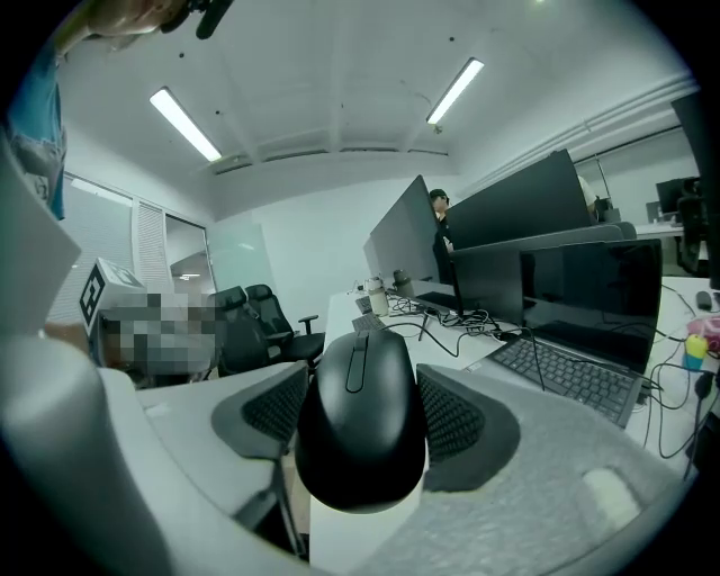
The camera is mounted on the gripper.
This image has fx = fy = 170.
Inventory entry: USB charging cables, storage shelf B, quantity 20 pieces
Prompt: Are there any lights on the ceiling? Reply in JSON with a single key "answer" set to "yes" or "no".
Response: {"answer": "yes"}

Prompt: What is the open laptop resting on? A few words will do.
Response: On the white desk

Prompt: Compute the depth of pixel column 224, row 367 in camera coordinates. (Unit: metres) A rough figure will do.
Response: The camera is 1.1 m from pixel column 224, row 367.

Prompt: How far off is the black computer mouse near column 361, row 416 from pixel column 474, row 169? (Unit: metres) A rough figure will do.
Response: Roughly 4.1 m.

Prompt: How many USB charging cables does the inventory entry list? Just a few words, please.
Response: 20 pieces

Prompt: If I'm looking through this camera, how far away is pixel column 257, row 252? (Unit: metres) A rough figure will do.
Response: About 2.6 m from the camera.

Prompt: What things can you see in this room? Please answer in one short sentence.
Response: I can see a black mouse held by a gripper, a laptop, monitors, cables, office chairs and a person in a cap.

